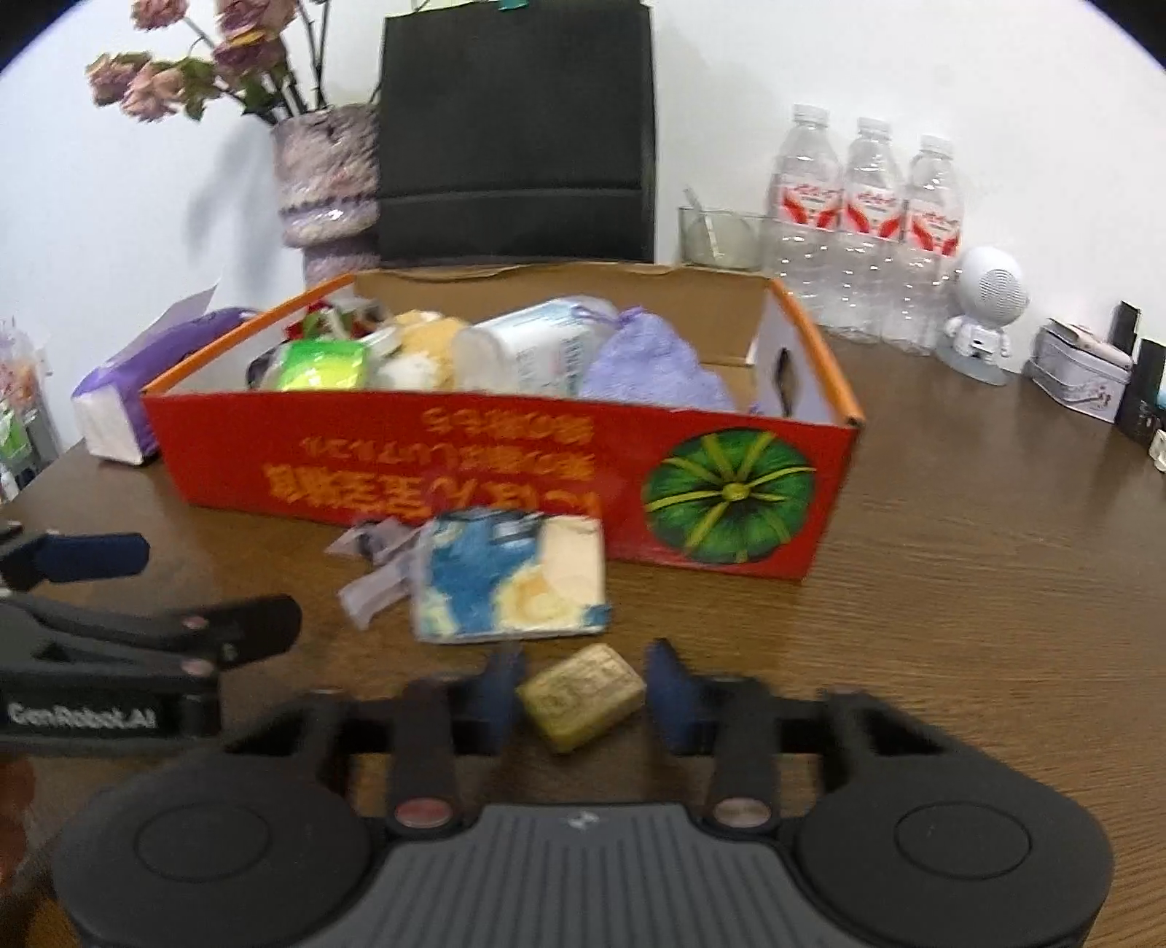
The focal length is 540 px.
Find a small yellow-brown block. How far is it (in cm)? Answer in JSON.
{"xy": [583, 696], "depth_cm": 13.8}
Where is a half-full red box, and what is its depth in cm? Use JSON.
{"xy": [452, 472], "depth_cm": 19.2}
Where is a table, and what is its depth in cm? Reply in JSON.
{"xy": [984, 583], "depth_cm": 19.4}
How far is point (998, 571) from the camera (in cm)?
20.0
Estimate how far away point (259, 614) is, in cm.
12.9
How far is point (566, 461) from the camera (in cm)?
18.1
